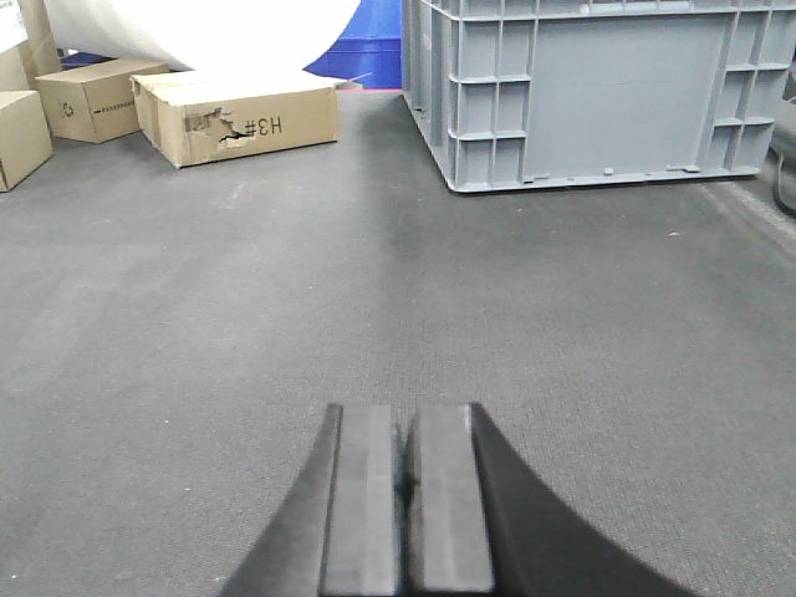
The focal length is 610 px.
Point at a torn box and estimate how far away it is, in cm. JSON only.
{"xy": [235, 116], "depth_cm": 89.0}
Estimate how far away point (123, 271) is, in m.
0.612
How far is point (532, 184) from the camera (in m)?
0.760
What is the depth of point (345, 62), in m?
1.522
